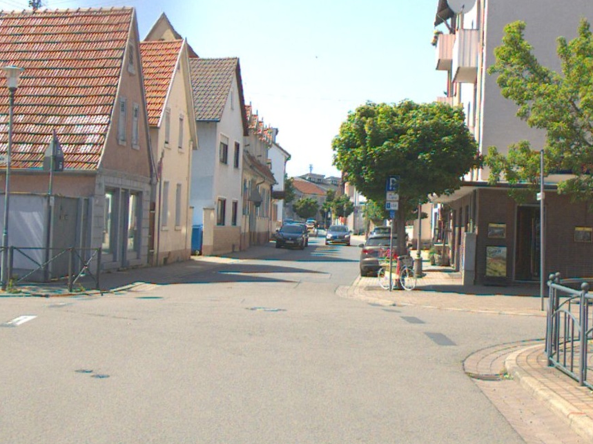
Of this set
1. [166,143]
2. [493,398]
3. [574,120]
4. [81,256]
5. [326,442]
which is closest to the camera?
[326,442]

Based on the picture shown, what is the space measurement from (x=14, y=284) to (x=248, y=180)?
4002cm

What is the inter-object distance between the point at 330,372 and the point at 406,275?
62.4ft

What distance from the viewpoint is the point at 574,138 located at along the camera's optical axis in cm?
2658

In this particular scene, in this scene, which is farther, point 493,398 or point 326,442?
point 493,398

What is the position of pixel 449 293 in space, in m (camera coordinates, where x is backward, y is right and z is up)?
(-28.91, 3.98, -1.78)

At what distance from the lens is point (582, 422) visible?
9.08m

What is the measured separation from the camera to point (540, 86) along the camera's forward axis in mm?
26678

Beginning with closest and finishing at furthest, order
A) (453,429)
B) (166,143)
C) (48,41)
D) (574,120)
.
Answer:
(453,429), (574,120), (48,41), (166,143)

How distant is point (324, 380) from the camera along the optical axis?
11.7 metres

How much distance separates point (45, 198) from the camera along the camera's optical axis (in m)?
26.5

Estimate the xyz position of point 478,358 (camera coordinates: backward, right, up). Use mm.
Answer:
(-14530, 2385, -1700)

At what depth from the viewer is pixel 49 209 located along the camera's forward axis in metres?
26.6

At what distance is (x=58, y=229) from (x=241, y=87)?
29.6 metres

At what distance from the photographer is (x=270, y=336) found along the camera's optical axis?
15852 mm

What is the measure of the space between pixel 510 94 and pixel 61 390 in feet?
60.0

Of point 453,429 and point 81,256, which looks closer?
point 453,429

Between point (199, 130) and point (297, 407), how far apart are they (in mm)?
41468

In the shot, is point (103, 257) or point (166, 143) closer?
point (103, 257)

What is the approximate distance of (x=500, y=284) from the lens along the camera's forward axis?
3220cm

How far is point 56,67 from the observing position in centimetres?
3342

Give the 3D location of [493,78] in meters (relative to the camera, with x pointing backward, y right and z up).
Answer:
(-32.79, 5.82, 4.05)

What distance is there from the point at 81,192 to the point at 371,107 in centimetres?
842
